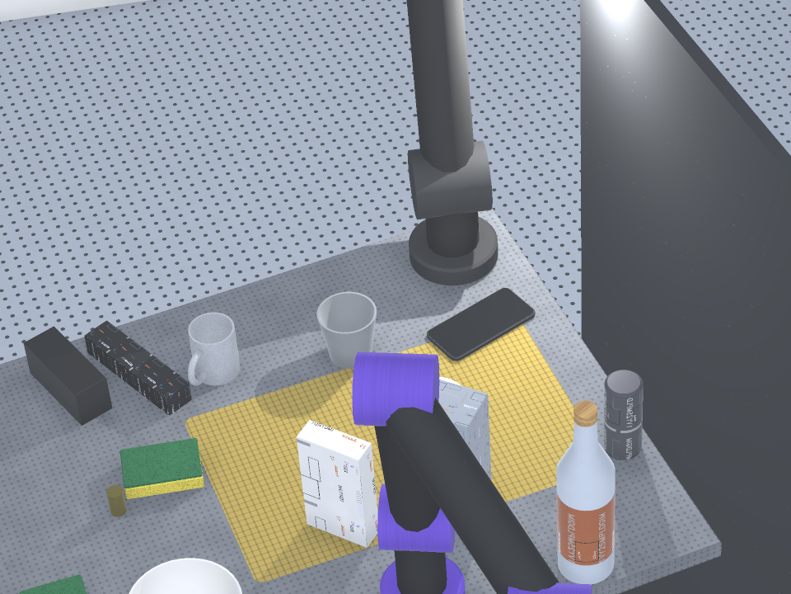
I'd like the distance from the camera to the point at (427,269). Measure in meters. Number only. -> 3.70
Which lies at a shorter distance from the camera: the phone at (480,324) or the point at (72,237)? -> phone at (480,324)
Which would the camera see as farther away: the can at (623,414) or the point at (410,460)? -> can at (623,414)
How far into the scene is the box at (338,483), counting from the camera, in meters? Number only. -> 3.28
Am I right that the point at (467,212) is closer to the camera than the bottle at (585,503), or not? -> no
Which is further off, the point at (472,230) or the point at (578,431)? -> point at (472,230)
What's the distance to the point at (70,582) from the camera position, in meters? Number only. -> 3.29
